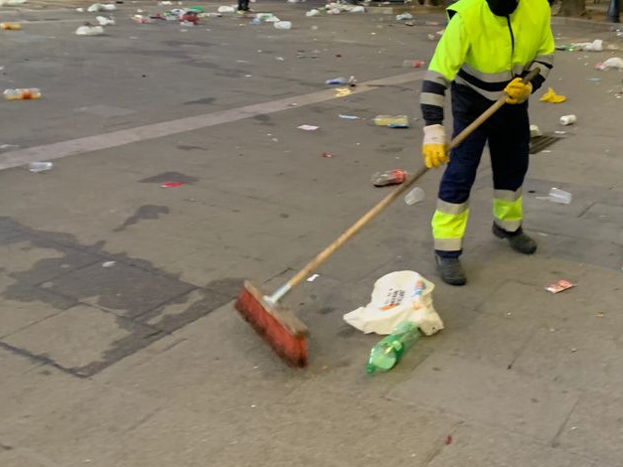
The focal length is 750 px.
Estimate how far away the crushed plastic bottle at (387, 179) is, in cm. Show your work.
Edge pixels: (371, 181), (408, 175)
Actual size ≈ 27.4 cm
Size in the image = √((408 − 371)² + (181 − 175)²) = 37 px
Depth = focal length × actual size ÷ size in the image = 750 × 27.4 ÷ 37 = 555.4 cm
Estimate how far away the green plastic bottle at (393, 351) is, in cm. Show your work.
Edge pixels: (368, 373), (414, 326)
Actual size ≈ 27.3 cm
Size in the image = √((414 − 368)² + (373 − 326)²) = 66 px
Depth = focal length × actual size ÷ size in the image = 750 × 27.3 ÷ 66 = 310.2 cm
